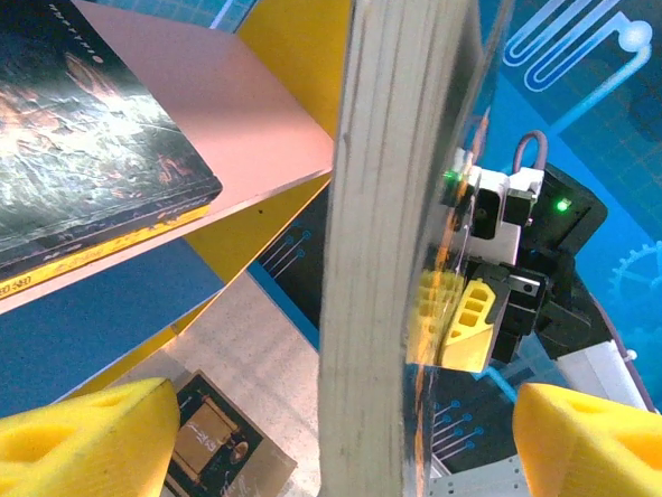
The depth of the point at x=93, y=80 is 0.224m.
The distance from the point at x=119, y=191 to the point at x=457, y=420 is 0.874m.
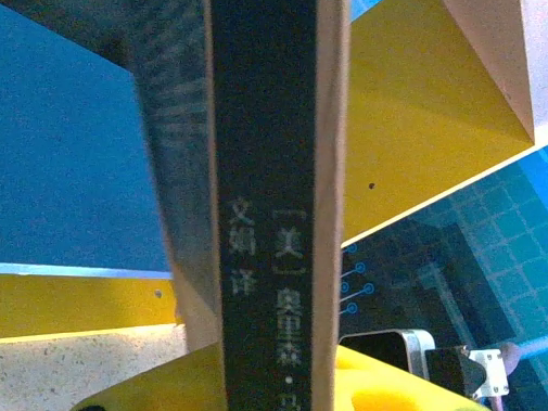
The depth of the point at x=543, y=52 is 0.208m.
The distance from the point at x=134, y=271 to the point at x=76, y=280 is 0.147m.
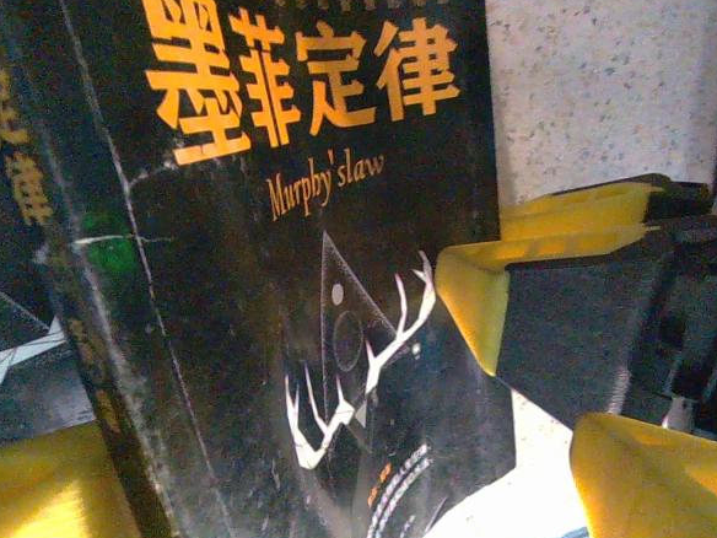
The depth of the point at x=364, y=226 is 0.142m.
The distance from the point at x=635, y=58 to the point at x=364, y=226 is 0.144m.
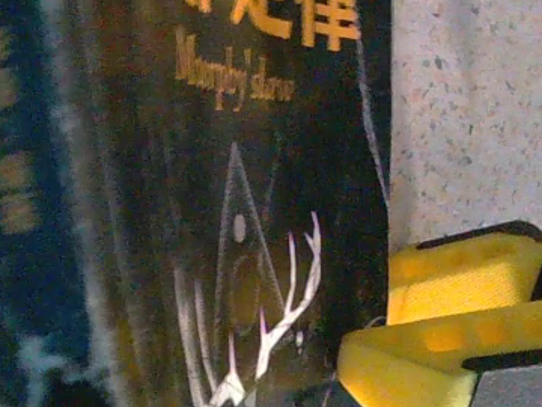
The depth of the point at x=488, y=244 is 0.189m.
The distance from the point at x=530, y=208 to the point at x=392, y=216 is 0.078m.
